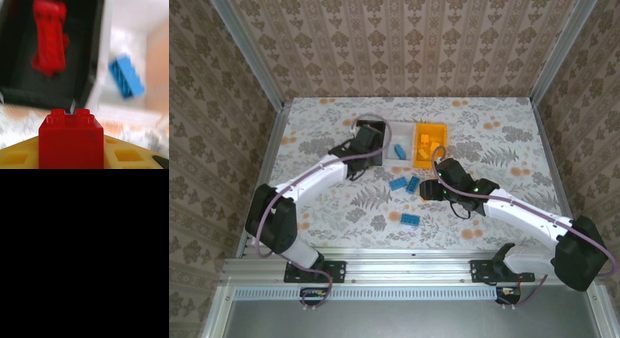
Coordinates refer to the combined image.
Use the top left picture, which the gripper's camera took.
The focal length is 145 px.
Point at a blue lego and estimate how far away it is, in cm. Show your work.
Location: (126, 76)
Opposite edges: (116, 57), (135, 96)
Span in the image = sqrt((135 - 116)^2 + (96 - 57)^2) = 43 px
Actual span ≈ 6.3 cm
Distance = focal length * actual span / span in the image = 145 * 6.3 / 43 = 21.2 cm
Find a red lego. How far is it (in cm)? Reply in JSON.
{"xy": [71, 133], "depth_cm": 6.9}
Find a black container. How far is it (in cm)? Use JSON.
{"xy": [22, 79], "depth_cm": 22.3}
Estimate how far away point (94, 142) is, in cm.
6.9
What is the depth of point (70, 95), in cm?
22.7
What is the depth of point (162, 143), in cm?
23.0
